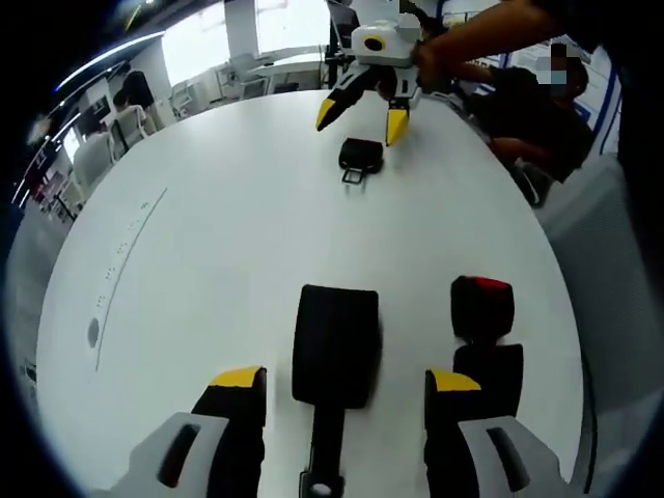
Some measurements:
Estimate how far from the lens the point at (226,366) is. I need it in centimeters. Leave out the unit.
13.5
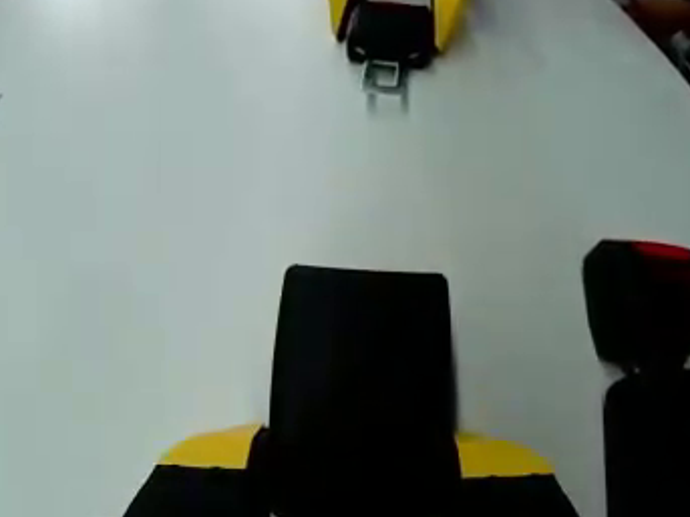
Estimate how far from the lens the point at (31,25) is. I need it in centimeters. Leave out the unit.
31.4
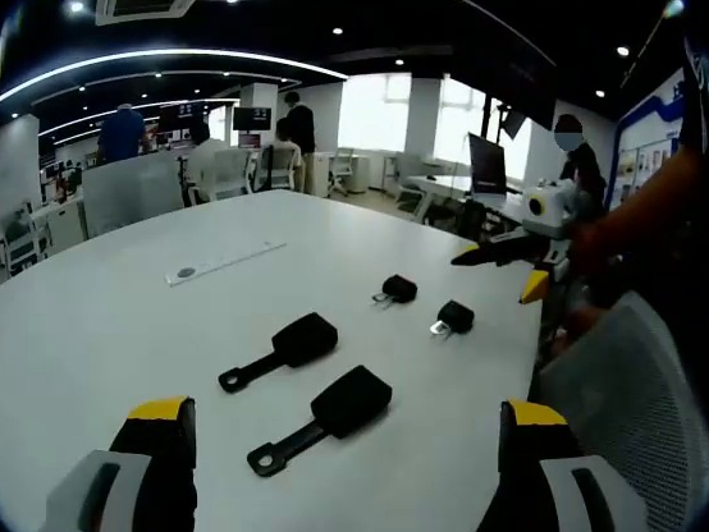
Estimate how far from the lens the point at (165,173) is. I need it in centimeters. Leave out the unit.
87.8
